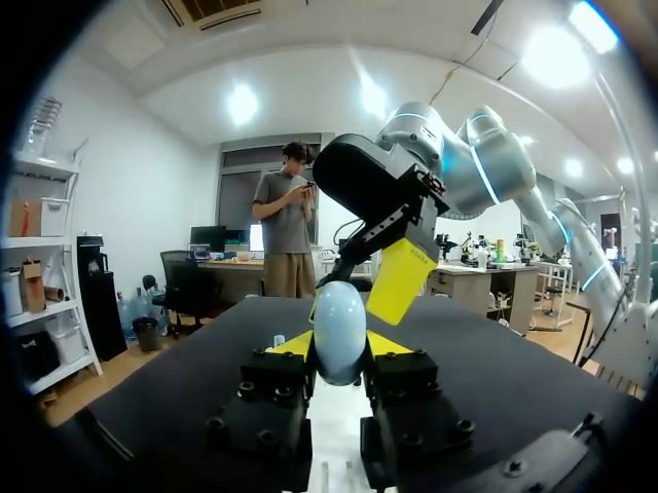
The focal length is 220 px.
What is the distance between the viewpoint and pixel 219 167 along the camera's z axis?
2.82 meters

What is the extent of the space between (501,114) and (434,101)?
2.969ft

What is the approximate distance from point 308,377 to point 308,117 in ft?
9.20

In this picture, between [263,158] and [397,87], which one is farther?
[263,158]

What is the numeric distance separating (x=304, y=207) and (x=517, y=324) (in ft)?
6.57

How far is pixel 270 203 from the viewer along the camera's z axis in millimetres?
1312

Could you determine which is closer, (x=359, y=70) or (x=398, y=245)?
(x=398, y=245)

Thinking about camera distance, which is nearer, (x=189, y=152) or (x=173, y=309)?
(x=173, y=309)

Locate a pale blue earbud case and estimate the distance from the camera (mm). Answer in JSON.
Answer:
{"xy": [339, 331], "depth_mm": 95}

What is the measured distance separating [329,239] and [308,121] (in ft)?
5.18

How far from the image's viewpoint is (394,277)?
0.339ft

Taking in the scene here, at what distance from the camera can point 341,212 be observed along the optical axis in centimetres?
279.0

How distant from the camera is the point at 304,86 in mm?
1681

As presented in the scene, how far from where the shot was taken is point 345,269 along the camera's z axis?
0.21 metres

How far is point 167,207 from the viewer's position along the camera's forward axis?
1983 mm

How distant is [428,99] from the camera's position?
5.838 ft

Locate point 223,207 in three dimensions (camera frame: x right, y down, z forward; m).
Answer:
(-1.728, -0.649, 2.880)

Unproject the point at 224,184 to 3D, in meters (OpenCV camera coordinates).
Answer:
(-1.746, -1.024, 2.874)
